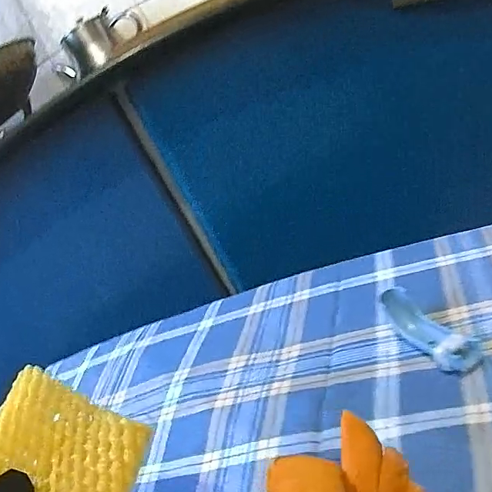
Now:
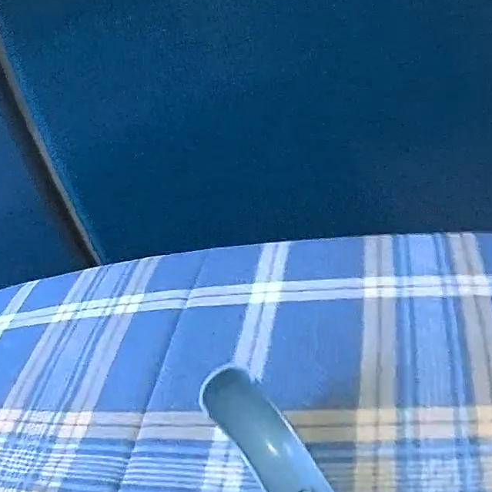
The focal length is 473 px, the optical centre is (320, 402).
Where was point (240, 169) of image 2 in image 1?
[334, 218]
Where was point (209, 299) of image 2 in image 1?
[353, 283]
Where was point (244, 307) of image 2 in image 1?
[374, 283]
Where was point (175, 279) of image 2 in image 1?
[327, 278]
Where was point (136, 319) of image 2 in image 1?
[310, 301]
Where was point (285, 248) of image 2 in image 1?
[388, 253]
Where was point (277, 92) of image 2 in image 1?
[350, 160]
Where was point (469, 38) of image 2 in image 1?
[470, 96]
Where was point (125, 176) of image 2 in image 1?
[254, 232]
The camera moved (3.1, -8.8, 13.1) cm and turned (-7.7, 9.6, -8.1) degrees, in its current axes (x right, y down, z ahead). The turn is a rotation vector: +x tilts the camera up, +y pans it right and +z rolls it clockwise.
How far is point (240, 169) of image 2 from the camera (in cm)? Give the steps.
In image 1: (334, 218)
Lens distortion: too large to triangulate
Depth ≈ 33.6 cm
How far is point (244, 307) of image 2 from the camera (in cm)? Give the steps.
In image 1: (374, 283)
Lens distortion: small
Corrected for the turn = (374, 283) rotated by (7.7, -9.6, 8.1) degrees = (317, 218)
Parallax in y = 218 - 307 = -89 px
Pixels from centre = 218 - 402 = -184 px
Depth = (focal length × move down - pixels from centre × move ahead) / parallax = (473 × (-8.8) - (-184) × 13.1) / (-89) = (-4162.4 - (-2410.4)) / (-89) = -1752 / (-89) = 19.7 cm
